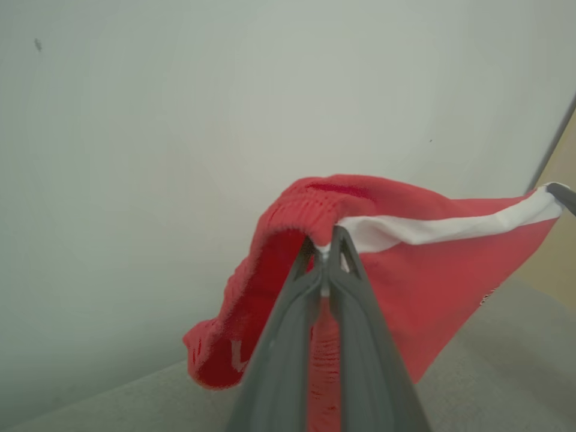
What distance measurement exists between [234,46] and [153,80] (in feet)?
0.293

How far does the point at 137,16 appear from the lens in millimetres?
262

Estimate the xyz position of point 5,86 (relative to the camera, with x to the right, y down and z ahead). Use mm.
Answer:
(-214, -98, 236)

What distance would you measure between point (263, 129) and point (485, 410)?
0.407 m

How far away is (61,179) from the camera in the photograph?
0.278 meters

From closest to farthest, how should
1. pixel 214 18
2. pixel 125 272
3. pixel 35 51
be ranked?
pixel 35 51, pixel 214 18, pixel 125 272

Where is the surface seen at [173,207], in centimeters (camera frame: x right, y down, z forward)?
(-12.8, -0.9, 34.3)

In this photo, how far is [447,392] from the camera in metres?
0.294

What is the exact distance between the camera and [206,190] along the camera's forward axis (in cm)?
35.8

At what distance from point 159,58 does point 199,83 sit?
4.0 cm

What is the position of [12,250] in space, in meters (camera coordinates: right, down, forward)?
(-0.247, 0.031, 0.278)

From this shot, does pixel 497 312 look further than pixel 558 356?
Yes

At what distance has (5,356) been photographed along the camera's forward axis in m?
0.306

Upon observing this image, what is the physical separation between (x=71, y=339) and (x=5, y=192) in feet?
0.581

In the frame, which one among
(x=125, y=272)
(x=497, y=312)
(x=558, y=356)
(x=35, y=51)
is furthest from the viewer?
(x=497, y=312)

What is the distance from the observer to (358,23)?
37.2 cm

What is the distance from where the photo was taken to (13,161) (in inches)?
10.04

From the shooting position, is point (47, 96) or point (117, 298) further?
point (117, 298)

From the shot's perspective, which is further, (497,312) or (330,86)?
(497,312)

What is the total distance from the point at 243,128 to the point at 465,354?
15.99 inches

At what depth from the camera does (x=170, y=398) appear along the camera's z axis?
26.6cm

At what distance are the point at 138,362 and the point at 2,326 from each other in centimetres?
15.7

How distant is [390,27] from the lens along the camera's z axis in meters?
0.400
